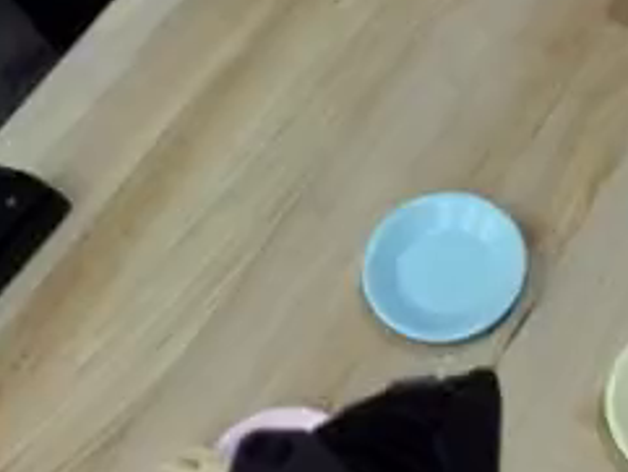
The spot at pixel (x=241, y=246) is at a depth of 0.500 metres.
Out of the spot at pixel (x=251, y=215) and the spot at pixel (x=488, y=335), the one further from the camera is the spot at pixel (x=251, y=215).
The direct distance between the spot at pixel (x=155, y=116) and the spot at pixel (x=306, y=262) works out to 0.133 metres.
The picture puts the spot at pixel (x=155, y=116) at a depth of 0.557 metres.
